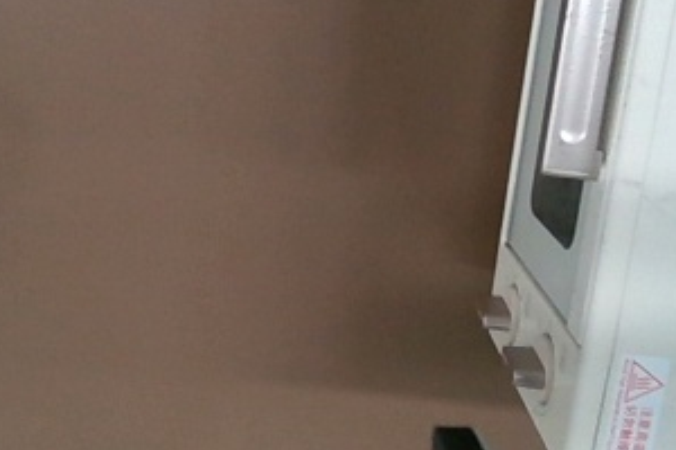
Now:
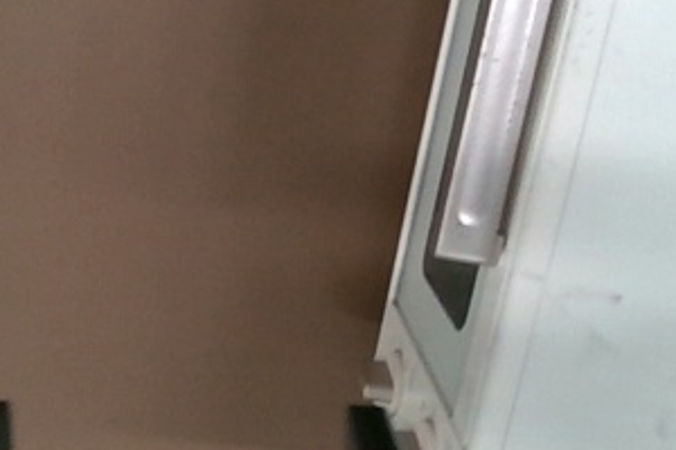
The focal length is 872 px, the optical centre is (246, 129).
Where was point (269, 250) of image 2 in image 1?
[386, 206]
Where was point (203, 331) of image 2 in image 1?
[330, 284]
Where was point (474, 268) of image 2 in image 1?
[579, 184]
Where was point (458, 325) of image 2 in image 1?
[567, 244]
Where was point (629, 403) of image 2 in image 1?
out of view
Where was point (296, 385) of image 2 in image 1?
[418, 332]
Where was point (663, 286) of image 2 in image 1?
out of view
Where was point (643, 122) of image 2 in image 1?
out of view
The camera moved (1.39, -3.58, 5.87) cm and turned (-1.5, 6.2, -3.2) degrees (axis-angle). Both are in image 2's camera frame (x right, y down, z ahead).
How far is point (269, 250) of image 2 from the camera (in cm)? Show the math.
In image 1: (386, 206)
Lens distortion: small
With the camera's turn undone = (386, 206) rotated by (1.5, -6.2, 3.2) degrees = (287, 187)
Disparity in y = 187 - 250 = -63 px
Pixels from centre = 187 - 129 = 58 px
Depth = (focal length · move down - pixels from centre · move ahead) / disparity = (872 · (-3.58) - 58 · 5.87) / (-63) = (-3121.76 - 340.46) / (-63) = -3462.22 / (-63) = 55.0 cm
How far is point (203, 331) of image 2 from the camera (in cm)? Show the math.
In image 1: (330, 284)
Lens distortion: small
With the camera's turn undone = (330, 284) rotated by (1.5, -6.2, 3.2) degrees = (227, 262)
Disparity in y = 262 - 331 = -69 px
Pixels from centre = 262 - 129 = 133 px
Depth = (focal length · move down - pixels from centre · move ahead) / disparity = (872 · (-3.58) - 133 · 5.87) / (-69) = (-3121.76 - 780.71) / (-69) = -3902.47 / (-69) = 56.6 cm
